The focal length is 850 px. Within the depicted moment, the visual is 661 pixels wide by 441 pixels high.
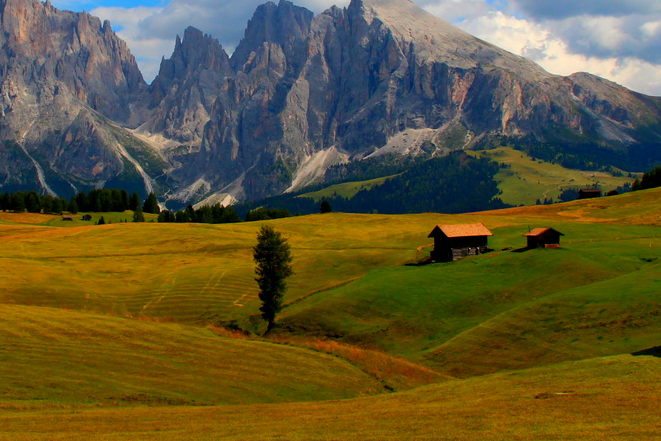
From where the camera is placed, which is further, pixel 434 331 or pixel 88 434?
pixel 434 331

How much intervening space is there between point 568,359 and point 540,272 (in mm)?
28905

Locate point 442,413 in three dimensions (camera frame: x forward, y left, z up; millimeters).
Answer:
(30247, -3549, -6359)

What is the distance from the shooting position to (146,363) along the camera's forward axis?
48965mm

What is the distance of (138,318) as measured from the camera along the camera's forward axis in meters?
74.5

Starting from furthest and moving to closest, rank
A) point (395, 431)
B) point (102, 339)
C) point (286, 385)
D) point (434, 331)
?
point (434, 331) → point (102, 339) → point (286, 385) → point (395, 431)

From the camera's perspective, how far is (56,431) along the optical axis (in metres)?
28.4

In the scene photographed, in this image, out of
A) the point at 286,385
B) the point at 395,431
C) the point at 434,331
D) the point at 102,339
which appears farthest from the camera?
the point at 434,331

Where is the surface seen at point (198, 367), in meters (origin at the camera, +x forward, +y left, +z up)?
(49.25, 7.74, -8.35)

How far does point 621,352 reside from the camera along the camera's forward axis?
156ft

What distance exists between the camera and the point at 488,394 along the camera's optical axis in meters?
34.9

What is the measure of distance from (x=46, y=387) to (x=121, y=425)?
41.6 ft

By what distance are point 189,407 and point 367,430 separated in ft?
44.5

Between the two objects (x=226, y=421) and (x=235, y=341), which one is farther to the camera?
(x=235, y=341)

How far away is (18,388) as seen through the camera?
1594 inches

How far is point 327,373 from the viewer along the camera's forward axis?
50.9m

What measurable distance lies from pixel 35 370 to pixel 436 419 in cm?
2475

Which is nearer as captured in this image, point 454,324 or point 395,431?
point 395,431

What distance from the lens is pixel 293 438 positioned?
25.9 m

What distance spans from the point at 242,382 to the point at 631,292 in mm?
31770

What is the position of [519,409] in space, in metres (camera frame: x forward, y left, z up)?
(29.50, -5.89, -5.98)

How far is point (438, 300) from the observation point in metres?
78.1

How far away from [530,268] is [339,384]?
39.2 meters
